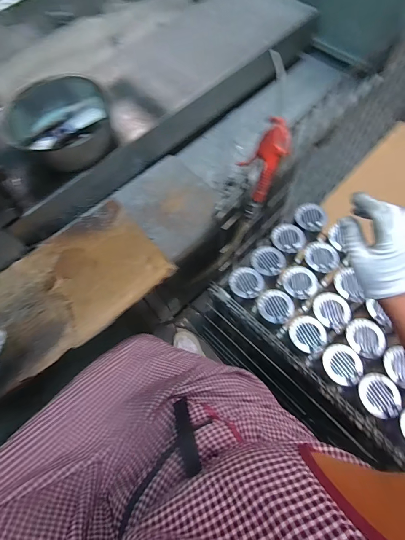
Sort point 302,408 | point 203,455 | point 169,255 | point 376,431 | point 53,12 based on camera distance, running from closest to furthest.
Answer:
point 53,12, point 203,455, point 169,255, point 376,431, point 302,408

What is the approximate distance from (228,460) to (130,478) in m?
0.239

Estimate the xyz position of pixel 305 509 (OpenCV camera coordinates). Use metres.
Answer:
(0.079, 0.185, 0.238)

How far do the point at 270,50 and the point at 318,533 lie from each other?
0.820 meters

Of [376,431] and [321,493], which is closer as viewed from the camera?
[321,493]

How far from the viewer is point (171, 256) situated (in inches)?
21.48

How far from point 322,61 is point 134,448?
3.198 ft

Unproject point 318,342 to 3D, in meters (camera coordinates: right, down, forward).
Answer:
(0.274, 0.170, 0.727)

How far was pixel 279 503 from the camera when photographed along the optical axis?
249 mm

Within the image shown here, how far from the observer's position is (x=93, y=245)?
549 millimetres

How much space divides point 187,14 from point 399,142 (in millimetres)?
750

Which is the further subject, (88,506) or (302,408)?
(302,408)

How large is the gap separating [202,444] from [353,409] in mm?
448

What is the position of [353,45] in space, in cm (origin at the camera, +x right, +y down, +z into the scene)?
(35.6, -52.8, 73.0)

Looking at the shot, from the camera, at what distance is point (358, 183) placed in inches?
41.98

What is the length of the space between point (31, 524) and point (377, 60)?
1.038 metres

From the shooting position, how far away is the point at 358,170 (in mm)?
1063

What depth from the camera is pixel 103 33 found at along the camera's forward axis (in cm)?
96.8

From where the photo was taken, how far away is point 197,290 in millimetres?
1145

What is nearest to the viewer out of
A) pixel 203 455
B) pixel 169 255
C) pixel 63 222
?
pixel 203 455

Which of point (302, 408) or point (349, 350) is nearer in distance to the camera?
point (349, 350)

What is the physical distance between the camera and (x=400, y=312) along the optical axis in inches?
15.87

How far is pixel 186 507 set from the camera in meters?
0.287
